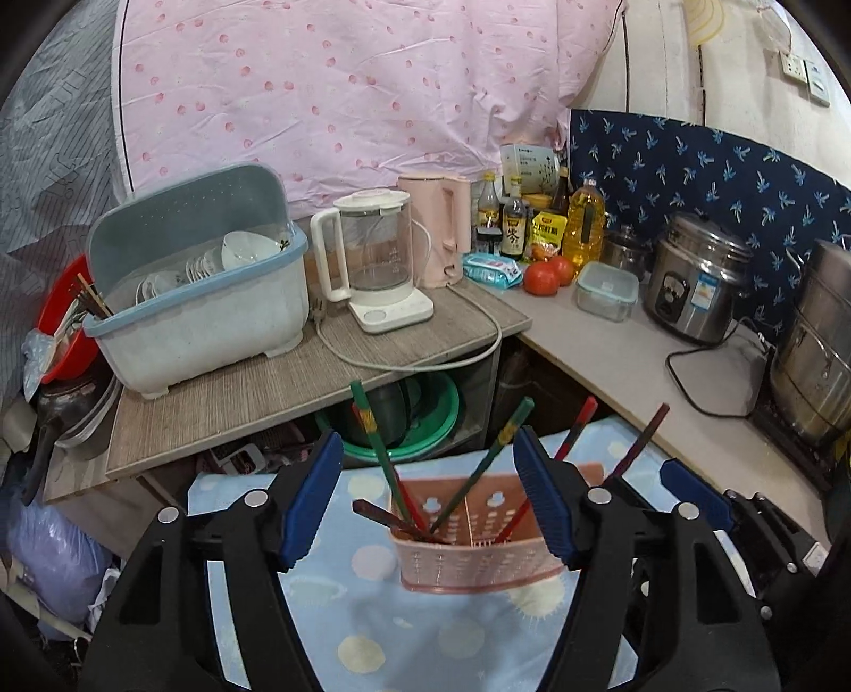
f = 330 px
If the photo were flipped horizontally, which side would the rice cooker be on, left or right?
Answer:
left
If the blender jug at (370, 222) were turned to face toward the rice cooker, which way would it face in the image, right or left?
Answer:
right
